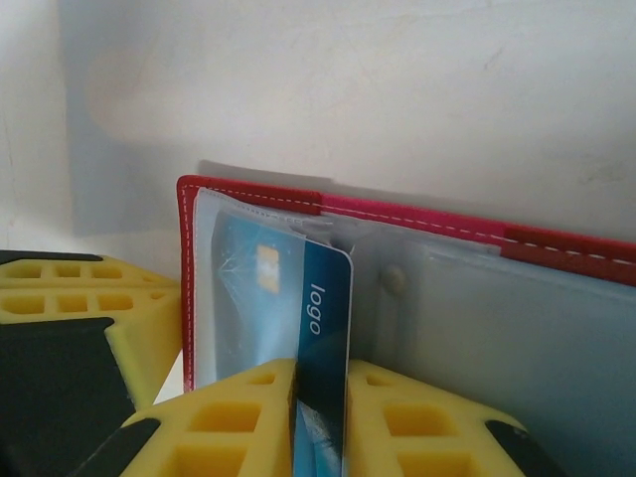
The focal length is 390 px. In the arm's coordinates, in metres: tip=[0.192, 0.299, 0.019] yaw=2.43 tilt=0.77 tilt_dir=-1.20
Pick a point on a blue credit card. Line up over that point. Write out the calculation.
Blue credit card: pixel (318, 297)
Where the gripper would land: (321, 378)
Error right in the picture ≈ 0.004 m
Error up in the picture ≈ 0.022 m
Picture right, in the arm's axes = (cos(yaw), sin(yaw)) = (cos(2.43), sin(2.43)) = (-0.757, 0.653)
Picture up, in the arm's axes = (-sin(yaw), cos(yaw)) = (-0.653, -0.757)
Move = error right * picture right + error up * picture up = 0.004 * (-0.757, 0.653) + 0.022 * (-0.653, -0.757) = (-0.017, -0.014) m
New position = tip + move = (0.192, 0.299) + (-0.017, -0.014) = (0.175, 0.285) m
Length of the move = sqrt((-0.017)^2 + (-0.014)^2) = 0.022 m
Lined up to begin with (within 0.02 m)? 0.022 >= 0.02, so no
